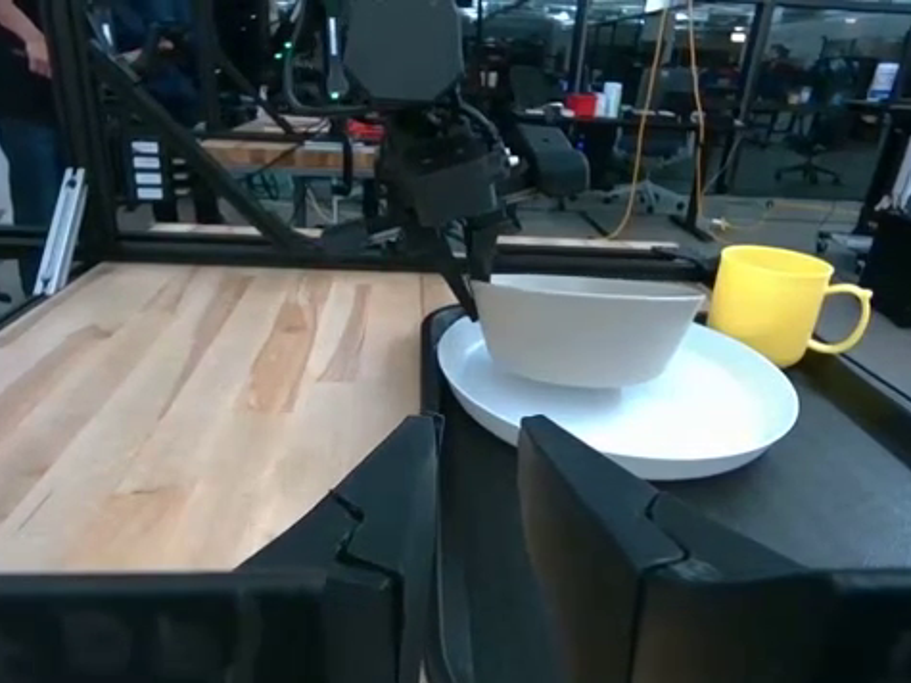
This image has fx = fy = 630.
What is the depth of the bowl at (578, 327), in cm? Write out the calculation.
Actual span ≈ 13.0 cm
Edge pixels: (479, 326), (684, 338)
Span in the image = sqrt((684 - 479)^2 + (338 - 326)^2) = 205 px
Distance from the camera = focal length * actual span / span in the image = 630 * 13.0 / 205 = 40.0 cm
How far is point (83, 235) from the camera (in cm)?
70.3
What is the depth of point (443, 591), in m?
0.29
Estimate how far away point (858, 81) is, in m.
3.88
